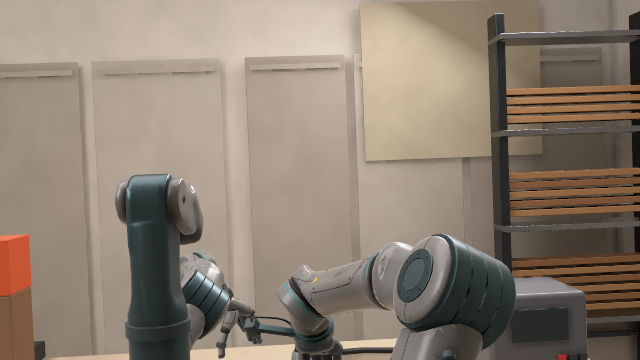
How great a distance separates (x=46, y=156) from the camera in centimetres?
348.1

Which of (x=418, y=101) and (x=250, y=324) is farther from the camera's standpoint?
(x=418, y=101)

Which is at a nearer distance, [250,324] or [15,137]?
[250,324]

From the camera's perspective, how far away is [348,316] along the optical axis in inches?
141.96

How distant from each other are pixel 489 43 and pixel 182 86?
177.5cm

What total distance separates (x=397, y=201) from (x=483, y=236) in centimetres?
57.8

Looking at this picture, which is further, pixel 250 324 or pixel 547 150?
pixel 547 150

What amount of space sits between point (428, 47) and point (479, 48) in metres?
0.314

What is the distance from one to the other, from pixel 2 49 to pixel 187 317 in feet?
11.501

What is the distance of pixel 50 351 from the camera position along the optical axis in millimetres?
3509

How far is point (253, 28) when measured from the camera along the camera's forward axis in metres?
3.584

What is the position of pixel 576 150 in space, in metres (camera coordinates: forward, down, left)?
(3.663, -0.183, -1.589)

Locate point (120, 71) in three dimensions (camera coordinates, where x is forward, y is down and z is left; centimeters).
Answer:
(348.1, -63.9, 117.4)

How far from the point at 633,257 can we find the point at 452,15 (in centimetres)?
171.7

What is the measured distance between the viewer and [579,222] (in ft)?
10.291

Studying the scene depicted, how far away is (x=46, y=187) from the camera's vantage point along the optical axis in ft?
11.434

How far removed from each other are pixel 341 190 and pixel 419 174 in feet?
1.600

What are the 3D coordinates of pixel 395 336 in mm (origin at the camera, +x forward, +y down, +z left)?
(3625, 960, -463)

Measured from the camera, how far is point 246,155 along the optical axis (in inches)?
141.71

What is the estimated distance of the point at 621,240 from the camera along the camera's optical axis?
3708mm

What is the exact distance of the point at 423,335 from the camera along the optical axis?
51.6cm
